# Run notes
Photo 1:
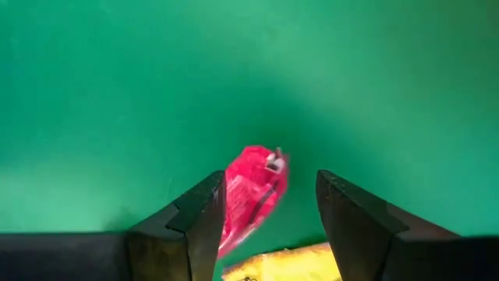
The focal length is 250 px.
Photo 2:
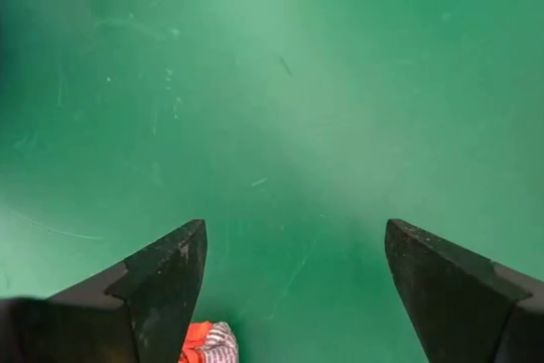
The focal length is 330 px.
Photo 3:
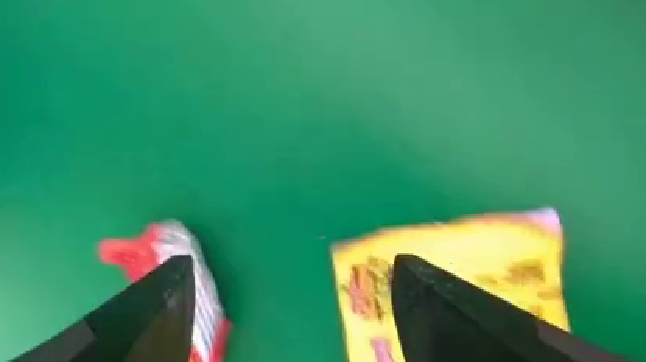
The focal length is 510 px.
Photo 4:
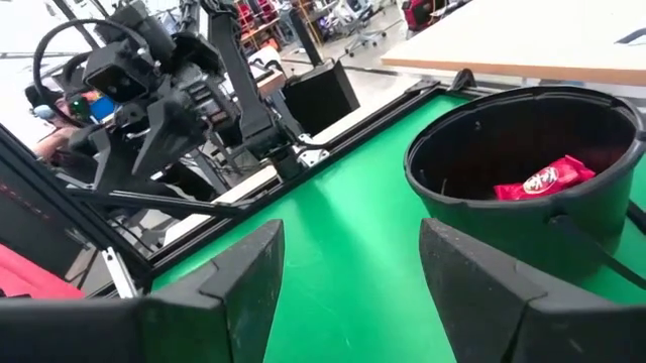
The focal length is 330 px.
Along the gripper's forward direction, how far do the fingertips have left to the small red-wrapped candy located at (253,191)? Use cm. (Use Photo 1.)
Roughly 1.3 cm ahead of the tips.
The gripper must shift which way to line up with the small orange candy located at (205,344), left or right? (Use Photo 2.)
Left!
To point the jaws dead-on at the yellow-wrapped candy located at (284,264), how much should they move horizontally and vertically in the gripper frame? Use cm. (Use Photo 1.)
Shift 0.9 cm to the right and 5.7 cm down.
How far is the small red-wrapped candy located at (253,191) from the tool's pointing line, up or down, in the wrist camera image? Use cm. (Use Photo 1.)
Go 1.3 cm down.
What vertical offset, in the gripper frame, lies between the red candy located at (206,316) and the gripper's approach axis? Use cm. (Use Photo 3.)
Roughly 5.5 cm down.
